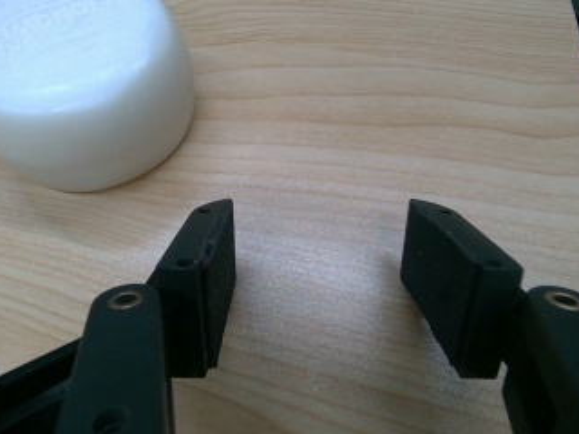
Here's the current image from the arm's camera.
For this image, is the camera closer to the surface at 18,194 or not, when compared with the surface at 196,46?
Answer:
Yes
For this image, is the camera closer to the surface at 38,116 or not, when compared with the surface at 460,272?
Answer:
No
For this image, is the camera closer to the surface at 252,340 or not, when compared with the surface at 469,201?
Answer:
Yes
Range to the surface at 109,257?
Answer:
That's 11 cm.
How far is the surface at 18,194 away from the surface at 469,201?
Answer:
My estimate is 14 cm.
